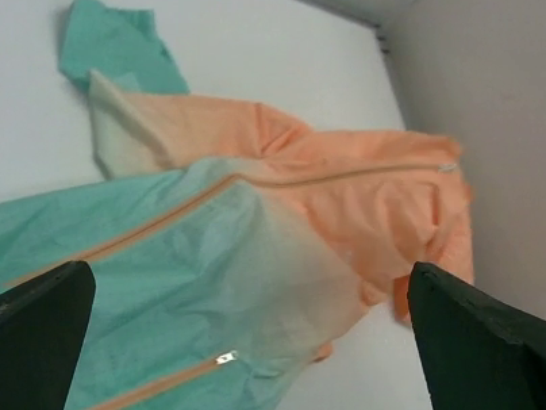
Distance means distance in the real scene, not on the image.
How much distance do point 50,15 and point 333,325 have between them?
0.437 metres

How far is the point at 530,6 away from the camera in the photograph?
83.8cm

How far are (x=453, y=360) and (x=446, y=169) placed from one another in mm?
545

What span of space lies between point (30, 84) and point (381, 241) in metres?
0.400

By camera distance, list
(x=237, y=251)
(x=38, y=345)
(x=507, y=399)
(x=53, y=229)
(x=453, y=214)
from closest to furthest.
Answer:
(x=507, y=399) → (x=38, y=345) → (x=53, y=229) → (x=237, y=251) → (x=453, y=214)

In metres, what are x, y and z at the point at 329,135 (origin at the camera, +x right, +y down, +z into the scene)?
(0.067, -0.088, 0.688)

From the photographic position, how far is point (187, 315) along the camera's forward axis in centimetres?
48.6

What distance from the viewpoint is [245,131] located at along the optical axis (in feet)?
2.053

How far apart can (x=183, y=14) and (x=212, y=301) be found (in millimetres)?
383

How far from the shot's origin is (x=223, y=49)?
710 mm

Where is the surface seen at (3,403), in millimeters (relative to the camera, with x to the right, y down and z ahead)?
(-52, 38, 102)

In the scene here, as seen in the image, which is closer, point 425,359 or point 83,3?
point 425,359

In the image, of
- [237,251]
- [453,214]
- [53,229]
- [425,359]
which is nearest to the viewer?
[425,359]

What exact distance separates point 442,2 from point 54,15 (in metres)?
0.681

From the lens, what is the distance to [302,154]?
0.660m

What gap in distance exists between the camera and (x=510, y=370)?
0.290 feet

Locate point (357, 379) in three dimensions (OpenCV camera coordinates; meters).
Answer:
(0.096, 0.203, 0.636)

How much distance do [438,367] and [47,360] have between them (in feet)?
0.296

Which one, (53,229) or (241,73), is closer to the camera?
(53,229)

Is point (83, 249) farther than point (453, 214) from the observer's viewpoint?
No

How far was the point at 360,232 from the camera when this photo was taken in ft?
2.020

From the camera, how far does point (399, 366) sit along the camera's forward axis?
690mm

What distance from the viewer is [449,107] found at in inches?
37.31
